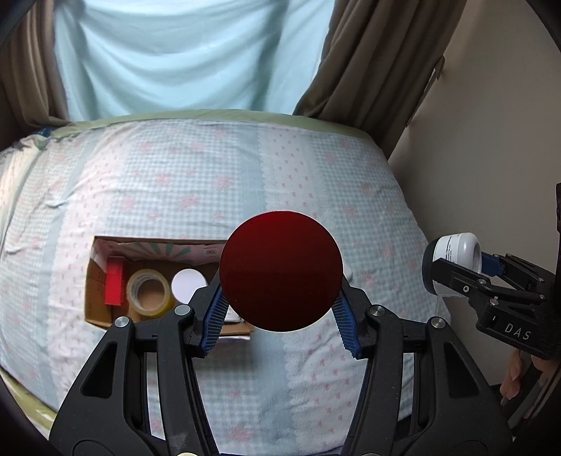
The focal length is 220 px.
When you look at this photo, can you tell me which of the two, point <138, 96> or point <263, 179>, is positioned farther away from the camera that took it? point <138, 96>
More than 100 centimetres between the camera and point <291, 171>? no
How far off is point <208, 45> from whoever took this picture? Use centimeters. approx. 64.7 centimetres
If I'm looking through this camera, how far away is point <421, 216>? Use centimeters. approx. 77.3 centimetres
